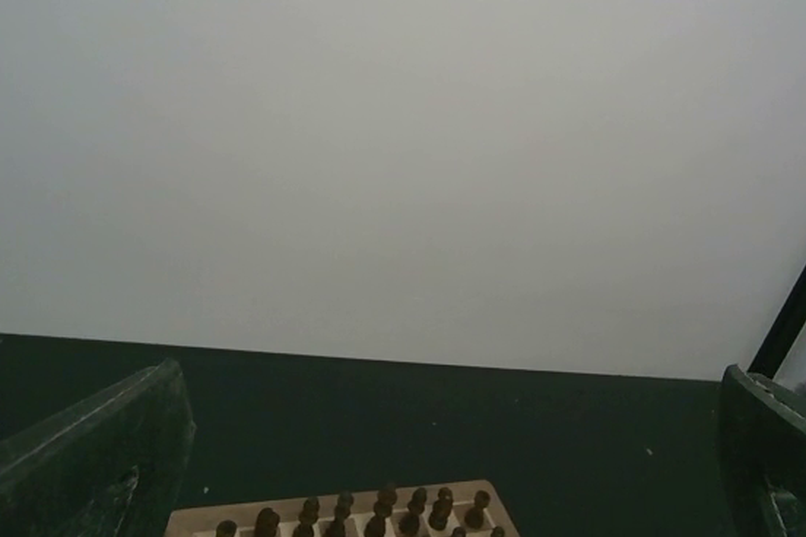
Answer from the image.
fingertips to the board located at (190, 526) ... 17.3 inches
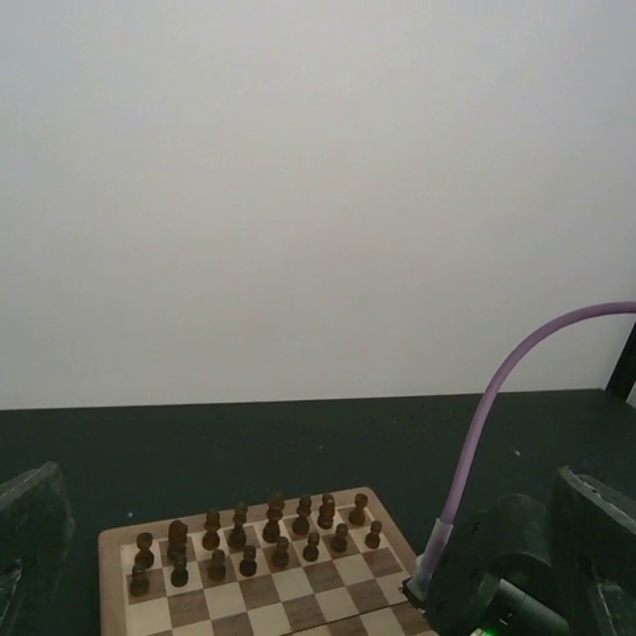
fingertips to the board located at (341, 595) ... 16.4 inches
